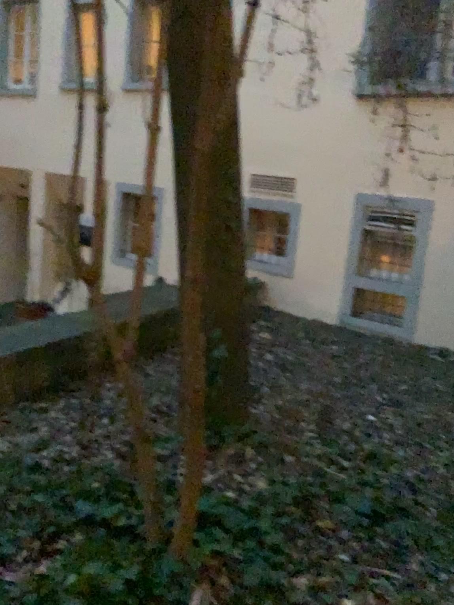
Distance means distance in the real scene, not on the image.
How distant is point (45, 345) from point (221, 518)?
2413 millimetres

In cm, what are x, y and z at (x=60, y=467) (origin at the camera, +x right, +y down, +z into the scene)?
(-77, 77, 296)

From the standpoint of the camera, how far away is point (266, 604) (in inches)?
80.5

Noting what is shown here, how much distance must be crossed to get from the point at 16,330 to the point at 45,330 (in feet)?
0.63

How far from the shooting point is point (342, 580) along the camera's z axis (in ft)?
7.33

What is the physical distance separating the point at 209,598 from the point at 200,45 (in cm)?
230

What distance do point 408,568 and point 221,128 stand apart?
80.6 inches

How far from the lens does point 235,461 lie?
2.87 meters

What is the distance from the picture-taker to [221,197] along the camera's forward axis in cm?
305

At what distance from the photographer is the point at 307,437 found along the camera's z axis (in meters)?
3.33

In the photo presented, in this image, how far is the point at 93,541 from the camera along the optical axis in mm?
2231

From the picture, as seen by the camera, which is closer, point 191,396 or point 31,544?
point 191,396

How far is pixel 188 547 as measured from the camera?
2.16 metres

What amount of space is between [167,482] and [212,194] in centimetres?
140

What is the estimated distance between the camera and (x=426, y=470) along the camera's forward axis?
10.3 feet

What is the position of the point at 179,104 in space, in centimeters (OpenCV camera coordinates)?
(-22, -92, 293)

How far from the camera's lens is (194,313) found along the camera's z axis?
74.1 inches

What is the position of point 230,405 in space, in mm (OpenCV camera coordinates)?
(14, 480, 2993)

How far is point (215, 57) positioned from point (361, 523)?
2147mm
